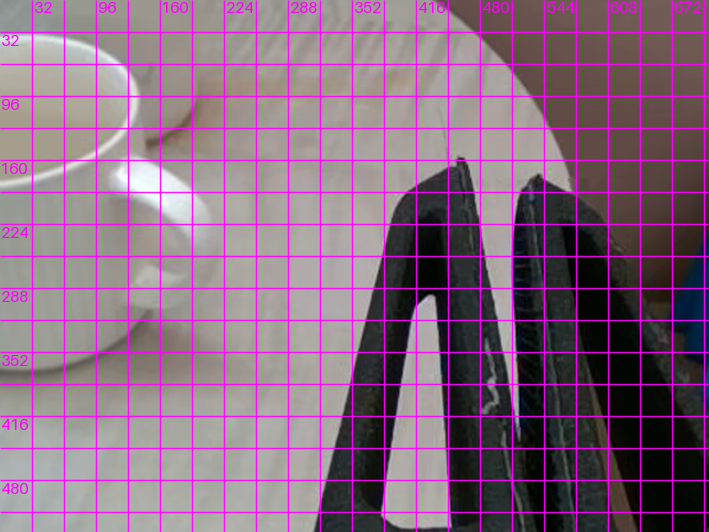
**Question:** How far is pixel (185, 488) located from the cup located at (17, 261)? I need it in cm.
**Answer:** 9.5 centimeters

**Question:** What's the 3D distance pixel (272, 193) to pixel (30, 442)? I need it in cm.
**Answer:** 15.7 centimeters

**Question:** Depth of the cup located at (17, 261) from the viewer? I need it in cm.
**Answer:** 35.2 centimeters

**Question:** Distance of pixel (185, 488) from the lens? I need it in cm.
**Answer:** 36.6 centimeters

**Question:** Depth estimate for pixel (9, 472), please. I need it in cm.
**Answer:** 37.2 centimeters

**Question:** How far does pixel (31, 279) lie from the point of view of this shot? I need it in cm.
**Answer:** 35.9 centimeters

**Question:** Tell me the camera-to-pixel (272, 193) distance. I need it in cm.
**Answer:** 47.9 centimeters

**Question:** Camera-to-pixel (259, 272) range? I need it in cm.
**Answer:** 44.4 centimeters

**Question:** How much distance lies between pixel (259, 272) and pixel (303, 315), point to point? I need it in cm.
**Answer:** 3.2 centimeters

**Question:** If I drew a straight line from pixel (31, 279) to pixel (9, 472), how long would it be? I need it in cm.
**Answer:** 6.9 centimeters

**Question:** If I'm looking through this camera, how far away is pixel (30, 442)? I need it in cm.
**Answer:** 38.1 centimeters

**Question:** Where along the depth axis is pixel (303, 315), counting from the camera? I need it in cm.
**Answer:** 42.4 centimeters

